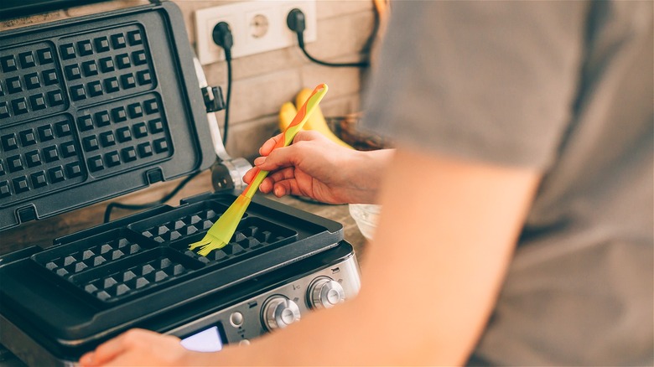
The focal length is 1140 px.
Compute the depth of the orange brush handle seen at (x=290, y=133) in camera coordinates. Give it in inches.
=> Roughly 43.2 in.
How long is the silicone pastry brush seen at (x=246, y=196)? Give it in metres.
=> It's about 0.197 m long.
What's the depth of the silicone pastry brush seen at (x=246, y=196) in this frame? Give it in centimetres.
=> 108.2 cm.
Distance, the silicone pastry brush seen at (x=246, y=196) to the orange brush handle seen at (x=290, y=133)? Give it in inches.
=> Straight line: 3.0 in.
